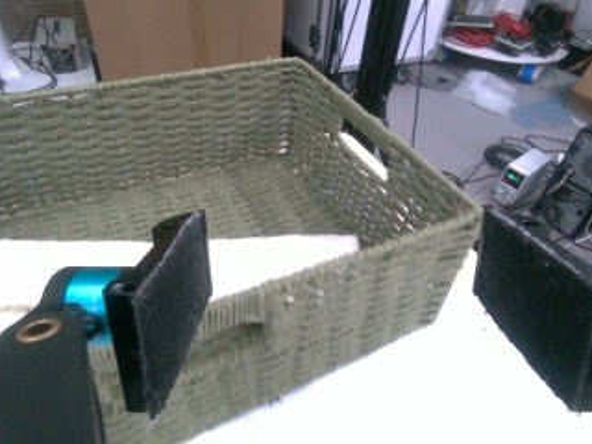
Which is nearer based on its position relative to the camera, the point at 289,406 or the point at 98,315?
the point at 98,315

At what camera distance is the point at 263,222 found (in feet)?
1.30

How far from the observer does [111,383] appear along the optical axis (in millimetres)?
191

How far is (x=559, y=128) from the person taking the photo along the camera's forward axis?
6.653ft

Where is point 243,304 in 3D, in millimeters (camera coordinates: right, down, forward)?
(-26, 40, 197)

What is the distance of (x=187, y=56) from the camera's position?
1.63 metres

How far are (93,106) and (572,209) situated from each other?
150.7 cm

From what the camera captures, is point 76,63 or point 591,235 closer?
point 591,235

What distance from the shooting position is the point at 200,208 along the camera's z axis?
15.95 inches

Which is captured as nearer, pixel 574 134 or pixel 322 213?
pixel 322 213

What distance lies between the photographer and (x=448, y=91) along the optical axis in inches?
88.23

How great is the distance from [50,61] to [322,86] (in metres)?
1.82

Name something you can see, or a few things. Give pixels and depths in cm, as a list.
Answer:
- basket (141,139): 38.7 cm
- cloth (261,254): 34.0 cm

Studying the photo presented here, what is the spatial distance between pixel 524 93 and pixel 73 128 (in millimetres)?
2563

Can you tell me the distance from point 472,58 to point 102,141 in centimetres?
274.6

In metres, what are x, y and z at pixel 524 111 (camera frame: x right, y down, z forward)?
(1.231, -0.593, 2.137)

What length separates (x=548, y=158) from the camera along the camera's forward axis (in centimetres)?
146.3

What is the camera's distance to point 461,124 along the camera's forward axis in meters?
1.98
